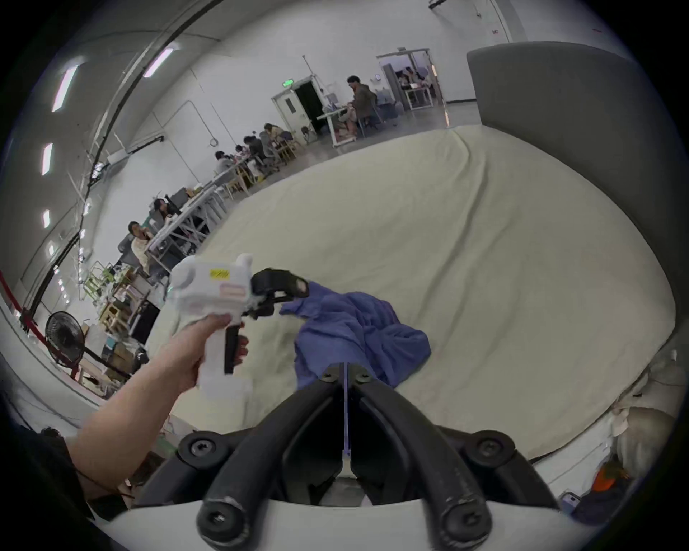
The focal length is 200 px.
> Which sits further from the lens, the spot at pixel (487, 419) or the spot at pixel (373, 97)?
The spot at pixel (373, 97) is further away.
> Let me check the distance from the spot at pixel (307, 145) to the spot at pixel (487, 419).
Roughly 713 centimeters in a straight line.
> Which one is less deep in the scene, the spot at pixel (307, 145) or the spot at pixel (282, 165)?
the spot at pixel (282, 165)
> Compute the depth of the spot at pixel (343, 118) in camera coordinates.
Depth: 331 centimeters.
